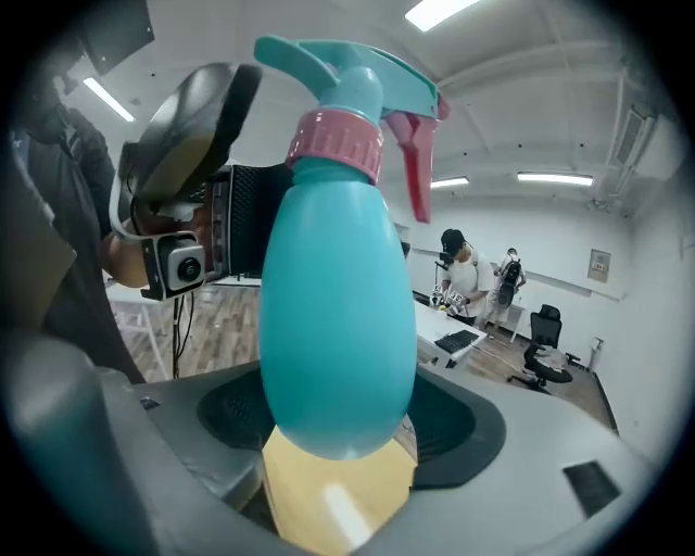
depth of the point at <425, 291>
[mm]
about 5459 mm
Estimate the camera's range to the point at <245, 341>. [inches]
about 70.0 in
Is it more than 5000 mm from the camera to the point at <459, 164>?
no
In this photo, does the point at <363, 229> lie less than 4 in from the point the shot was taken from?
yes
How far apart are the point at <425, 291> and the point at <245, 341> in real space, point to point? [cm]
about 549.5 cm
